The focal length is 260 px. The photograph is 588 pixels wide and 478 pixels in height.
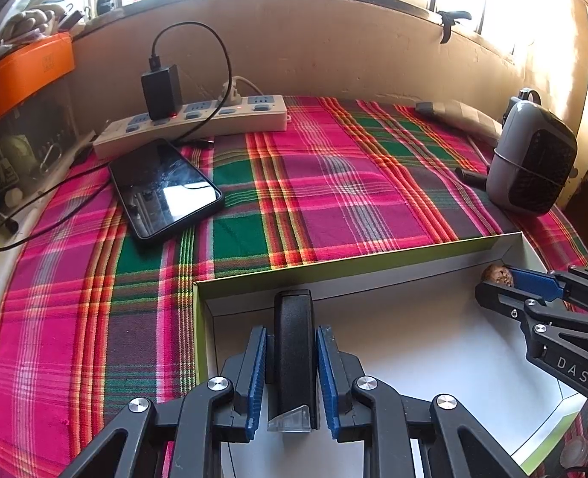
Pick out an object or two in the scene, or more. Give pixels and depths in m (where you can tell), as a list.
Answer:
- black phone (165, 190): 0.202 m
- white power strip (193, 121): 0.270 m
- walnut (498, 274): 0.141 m
- grey fan heater (532, 168)

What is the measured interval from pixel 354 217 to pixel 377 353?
107 millimetres

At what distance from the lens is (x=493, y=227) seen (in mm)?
212

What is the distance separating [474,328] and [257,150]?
251 mm

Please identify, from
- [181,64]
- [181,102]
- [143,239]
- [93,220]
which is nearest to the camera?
[143,239]

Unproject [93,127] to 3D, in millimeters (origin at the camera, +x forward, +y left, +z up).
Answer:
(345, 362, 217)

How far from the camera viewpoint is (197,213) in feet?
0.611

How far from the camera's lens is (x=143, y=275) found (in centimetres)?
15.6

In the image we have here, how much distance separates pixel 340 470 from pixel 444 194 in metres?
0.254

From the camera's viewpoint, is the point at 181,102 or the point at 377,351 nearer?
the point at 377,351

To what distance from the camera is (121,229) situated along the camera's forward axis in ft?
0.603

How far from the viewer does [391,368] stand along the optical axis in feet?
0.402

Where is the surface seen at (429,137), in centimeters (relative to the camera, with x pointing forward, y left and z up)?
(34.0, -20.2, 15.8)

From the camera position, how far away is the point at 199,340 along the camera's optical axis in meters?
0.100

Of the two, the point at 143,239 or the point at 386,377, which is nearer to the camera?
the point at 386,377

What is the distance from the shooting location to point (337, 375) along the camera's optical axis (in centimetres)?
7.8

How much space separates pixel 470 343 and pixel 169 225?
0.222 meters

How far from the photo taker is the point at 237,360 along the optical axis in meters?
0.089
